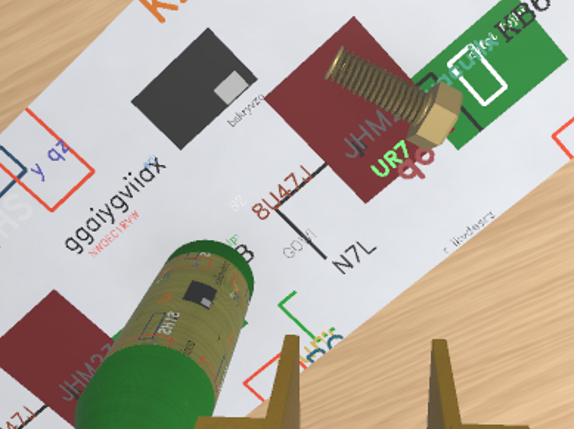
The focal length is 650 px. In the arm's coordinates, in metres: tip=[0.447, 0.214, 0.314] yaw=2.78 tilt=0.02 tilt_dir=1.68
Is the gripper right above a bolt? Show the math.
Bolt: at (400, 98)
Where the gripper would land: (368, 113)
Error right in the image ≈ 0.016 m
Error up in the image ≈ 0.015 m
Image right, in the arm's axes = (cos(yaw), sin(yaw)) = (cos(2.78), sin(2.78)) = (-0.935, 0.354)
Image up, in the arm's axes = (-sin(yaw), cos(yaw)) = (-0.354, -0.935)
Move = error right * image right + error up * image up = 0.016 * (-0.935, 0.354) + 0.015 * (-0.354, -0.935) = (-0.020, -0.008) m
Goal = tip + move = (0.447, 0.214) + (-0.020, -0.008) = (0.427, 0.206) m
Length of the move = sqrt((-0.020)^2 + (-0.008)^2) = 0.022 m
Lined up (within 0.02 m)? 0.022 >= 0.02, so no
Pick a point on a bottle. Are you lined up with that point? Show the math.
Bottle: at (158, 379)
Where the gripper would land: (368, 113)
Error right in the image ≈ -0.082 m
Error up in the image ≈ -0.081 m
Image right, in the arm's axes = (cos(yaw), sin(yaw)) = (cos(2.78), sin(2.78)) = (-0.935, 0.354)
Image up, in the arm's axes = (-sin(yaw), cos(yaw)) = (-0.354, -0.935)
Move = error right * image right + error up * image up = -0.082 * (-0.935, 0.354) + (-0.081) * (-0.354, -0.935) = (0.105, 0.047) m
Goal = tip + move = (0.447, 0.214) + (0.105, 0.047) = (0.552, 0.261) m
Length of the move = sqrt(0.105^2 + 0.047^2) = 0.115 m
Lined up (within 0.02 m)? 0.115 >= 0.02, so no
